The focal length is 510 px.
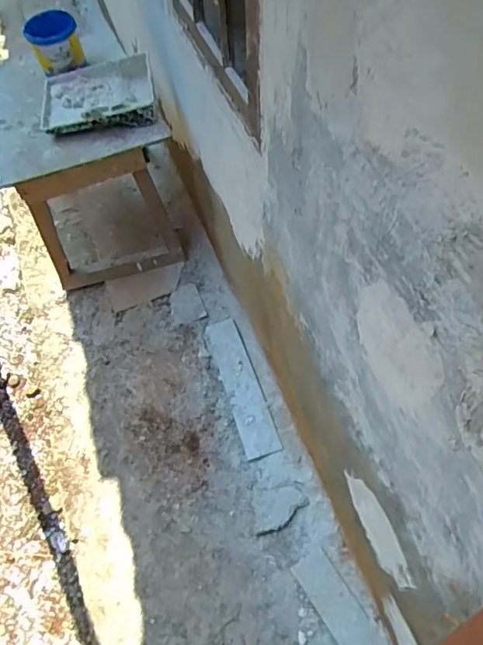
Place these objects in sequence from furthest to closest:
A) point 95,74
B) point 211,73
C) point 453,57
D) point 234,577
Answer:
1. point 95,74
2. point 234,577
3. point 211,73
4. point 453,57

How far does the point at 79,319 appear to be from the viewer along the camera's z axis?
1.85 meters

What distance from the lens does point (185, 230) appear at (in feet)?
6.59

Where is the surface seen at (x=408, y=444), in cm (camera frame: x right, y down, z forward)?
(25.5, 18.6, 78.0)

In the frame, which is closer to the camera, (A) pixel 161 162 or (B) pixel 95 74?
(B) pixel 95 74

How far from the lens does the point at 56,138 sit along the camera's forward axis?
5.187ft

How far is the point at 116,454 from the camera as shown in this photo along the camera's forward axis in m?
1.56

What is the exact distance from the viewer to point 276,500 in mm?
1456

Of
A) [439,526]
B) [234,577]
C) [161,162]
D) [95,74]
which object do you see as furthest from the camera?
[161,162]

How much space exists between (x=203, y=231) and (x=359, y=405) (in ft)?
3.98

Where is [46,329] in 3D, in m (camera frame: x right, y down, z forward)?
(-0.706, 0.027, 1.850)

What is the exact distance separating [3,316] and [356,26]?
69.29 inches

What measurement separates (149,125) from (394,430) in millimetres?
1186

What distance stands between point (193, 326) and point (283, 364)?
1.427ft

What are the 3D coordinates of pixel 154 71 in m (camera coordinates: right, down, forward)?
(-0.293, -0.851, 1.734)

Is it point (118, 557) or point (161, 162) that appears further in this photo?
point (161, 162)

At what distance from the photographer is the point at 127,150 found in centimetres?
153.4

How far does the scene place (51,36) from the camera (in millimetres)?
1617

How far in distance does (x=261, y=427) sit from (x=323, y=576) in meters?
0.44

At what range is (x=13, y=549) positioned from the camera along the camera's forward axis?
4.916 ft

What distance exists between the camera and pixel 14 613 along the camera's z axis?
4.656ft

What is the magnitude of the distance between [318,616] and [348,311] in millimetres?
891

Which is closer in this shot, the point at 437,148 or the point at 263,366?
the point at 437,148
